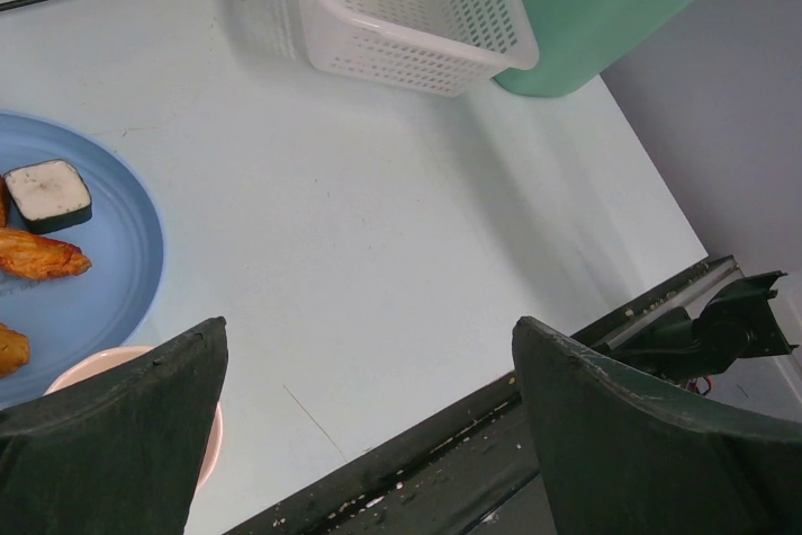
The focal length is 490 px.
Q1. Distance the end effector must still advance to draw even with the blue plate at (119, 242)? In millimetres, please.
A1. ~155 millimetres

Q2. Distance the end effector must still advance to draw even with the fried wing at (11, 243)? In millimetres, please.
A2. ~121 millimetres

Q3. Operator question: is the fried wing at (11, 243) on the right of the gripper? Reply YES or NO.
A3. NO

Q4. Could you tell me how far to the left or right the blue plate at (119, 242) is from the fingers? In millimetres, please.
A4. 182 millimetres left

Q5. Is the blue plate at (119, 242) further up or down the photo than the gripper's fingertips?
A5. up

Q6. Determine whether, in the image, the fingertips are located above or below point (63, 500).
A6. above

